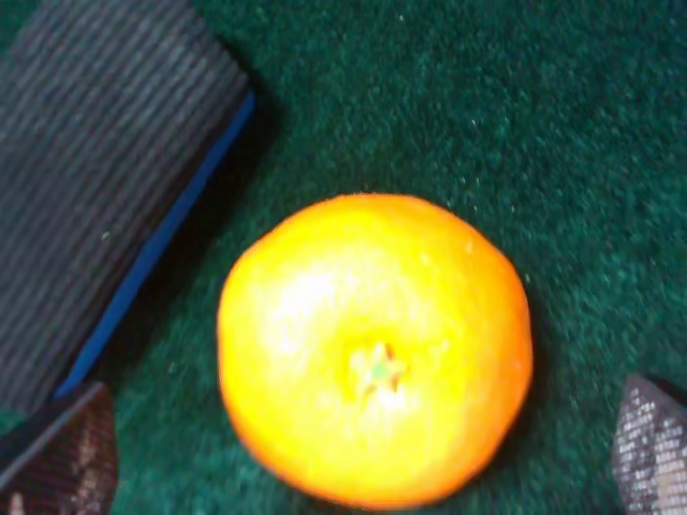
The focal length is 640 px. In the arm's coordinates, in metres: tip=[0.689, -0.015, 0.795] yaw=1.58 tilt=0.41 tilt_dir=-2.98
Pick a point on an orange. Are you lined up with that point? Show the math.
Orange: at (375, 348)
Where the gripper would land: (367, 413)
Offset right in the picture ≈ 0.002 m
Offset up in the picture ≈ 0.014 m
Picture right, in the arm's axes = (cos(yaw), sin(yaw)) = (cos(1.58), sin(1.58)) = (-0.009, 1.000)
Picture up, in the arm's axes = (-sin(yaw), cos(yaw)) = (-1.000, -0.009)
Move = offset right * picture right + offset up * picture up = 0.002 * (-0.009, 1.000) + 0.014 * (-1.000, -0.009) = (-0.014, 0.002) m
Target = tip + move = (0.689, -0.015) + (-0.014, 0.002) = (0.675, -0.013) m
Length of the move = sqrt((-0.014)^2 + 0.002^2) = 0.014 m
Lined up (within 0.02 m)? 0.014 < 0.02, so yes
